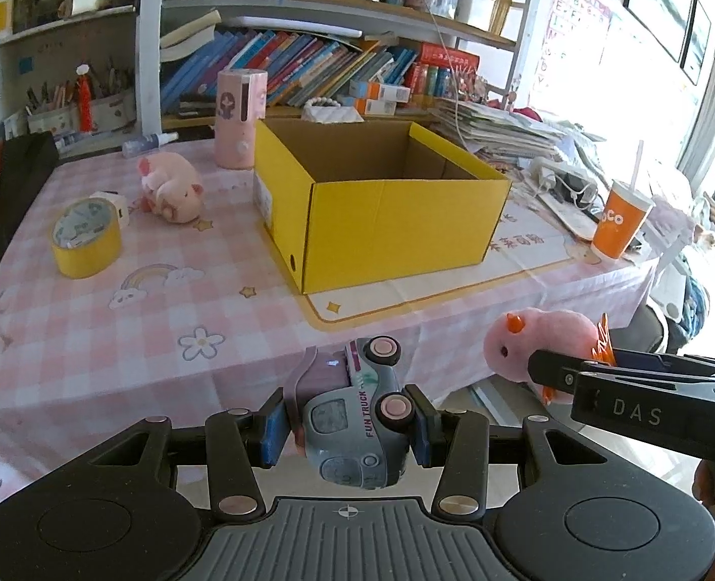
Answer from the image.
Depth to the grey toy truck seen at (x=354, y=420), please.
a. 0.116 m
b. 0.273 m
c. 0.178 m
a
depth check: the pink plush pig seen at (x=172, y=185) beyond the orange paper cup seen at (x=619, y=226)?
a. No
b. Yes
a
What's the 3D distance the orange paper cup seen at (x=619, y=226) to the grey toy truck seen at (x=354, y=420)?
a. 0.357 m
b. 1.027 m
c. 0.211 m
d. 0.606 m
d
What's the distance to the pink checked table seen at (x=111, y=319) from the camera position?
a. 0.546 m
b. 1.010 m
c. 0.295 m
c
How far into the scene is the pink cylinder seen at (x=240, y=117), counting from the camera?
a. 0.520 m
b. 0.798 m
a
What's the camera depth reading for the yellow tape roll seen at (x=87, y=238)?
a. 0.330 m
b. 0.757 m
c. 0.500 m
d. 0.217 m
a
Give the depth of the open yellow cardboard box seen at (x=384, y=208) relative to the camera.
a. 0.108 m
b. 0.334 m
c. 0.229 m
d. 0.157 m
b
